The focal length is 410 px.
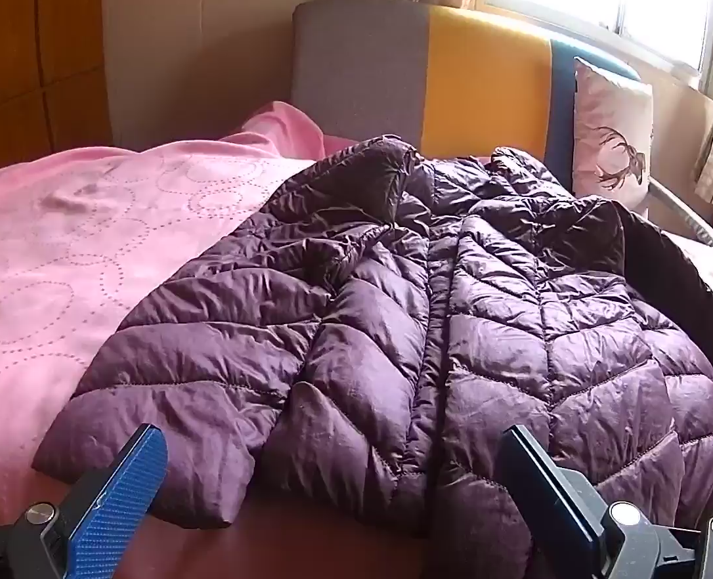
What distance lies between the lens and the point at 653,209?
1.07 meters

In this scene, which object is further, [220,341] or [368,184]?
[368,184]

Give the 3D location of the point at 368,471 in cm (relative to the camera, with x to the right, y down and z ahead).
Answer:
(0.6, 7.9, 16.3)

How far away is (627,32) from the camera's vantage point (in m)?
1.13

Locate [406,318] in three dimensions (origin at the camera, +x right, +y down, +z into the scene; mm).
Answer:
(32, 18, 259)

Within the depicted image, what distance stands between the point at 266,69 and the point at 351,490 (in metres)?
1.43

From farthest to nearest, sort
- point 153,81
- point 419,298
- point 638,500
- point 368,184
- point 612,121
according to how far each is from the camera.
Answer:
point 153,81, point 612,121, point 368,184, point 419,298, point 638,500

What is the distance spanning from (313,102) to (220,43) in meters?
0.53

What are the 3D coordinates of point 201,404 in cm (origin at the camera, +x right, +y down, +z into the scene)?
(-7.7, 5.7, 18.7)

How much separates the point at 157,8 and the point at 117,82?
1.148 ft

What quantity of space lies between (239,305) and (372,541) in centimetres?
17.0

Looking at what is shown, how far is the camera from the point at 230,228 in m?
0.40

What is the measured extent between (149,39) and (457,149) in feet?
3.97

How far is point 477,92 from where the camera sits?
41.03 inches

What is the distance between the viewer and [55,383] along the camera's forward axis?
8.28 inches

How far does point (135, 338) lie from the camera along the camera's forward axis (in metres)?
0.22

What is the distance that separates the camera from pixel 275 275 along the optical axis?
0.29m

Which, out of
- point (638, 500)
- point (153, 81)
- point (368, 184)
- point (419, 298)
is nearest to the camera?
point (638, 500)

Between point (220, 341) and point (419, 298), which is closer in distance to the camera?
point (220, 341)

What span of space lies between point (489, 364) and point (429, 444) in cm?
5.3

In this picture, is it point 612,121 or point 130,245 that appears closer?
point 130,245

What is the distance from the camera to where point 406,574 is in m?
0.15

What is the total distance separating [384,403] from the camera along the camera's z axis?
0.621ft
